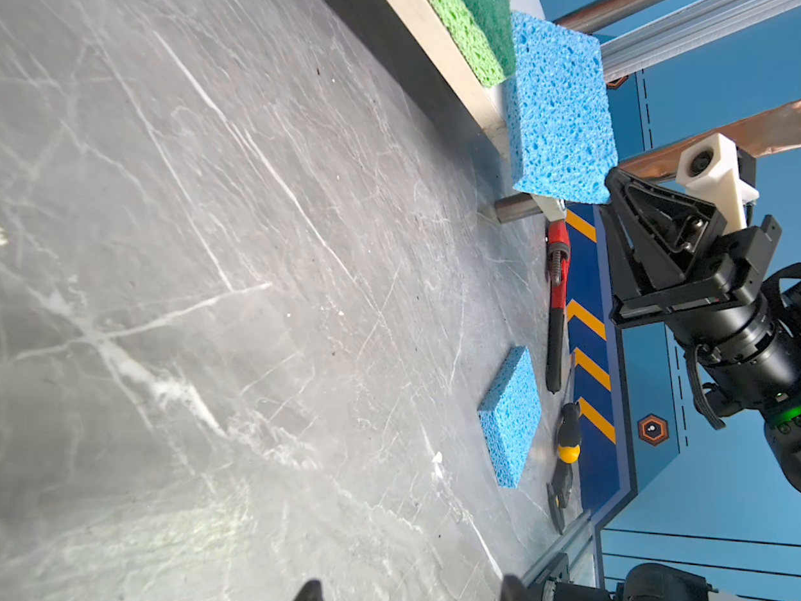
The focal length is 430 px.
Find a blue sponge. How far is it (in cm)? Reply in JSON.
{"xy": [563, 148], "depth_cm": 28.2}
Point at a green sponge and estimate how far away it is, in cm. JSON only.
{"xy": [469, 3], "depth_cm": 20.2}
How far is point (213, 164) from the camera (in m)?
0.164
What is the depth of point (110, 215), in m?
0.132
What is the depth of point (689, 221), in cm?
29.2
